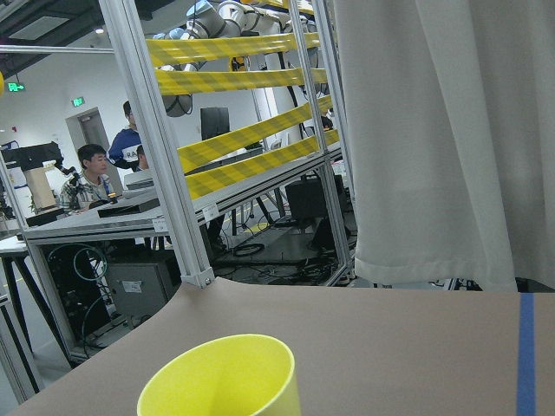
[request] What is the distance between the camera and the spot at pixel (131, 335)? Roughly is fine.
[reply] 47 cm
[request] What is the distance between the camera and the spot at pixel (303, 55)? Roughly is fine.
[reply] 220 cm
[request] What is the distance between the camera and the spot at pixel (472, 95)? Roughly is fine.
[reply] 79 cm
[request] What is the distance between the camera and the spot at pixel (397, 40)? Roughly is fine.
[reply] 93 cm
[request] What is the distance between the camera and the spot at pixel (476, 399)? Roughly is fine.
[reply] 26 cm
